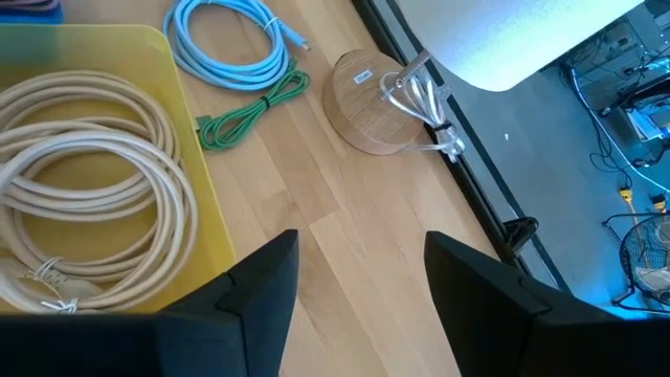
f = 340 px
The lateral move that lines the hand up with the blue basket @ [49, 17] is 24.4 centimetres left.
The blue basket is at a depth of 27.7 centimetres.
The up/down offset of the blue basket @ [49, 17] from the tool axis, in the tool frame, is 8.9 centimetres up.
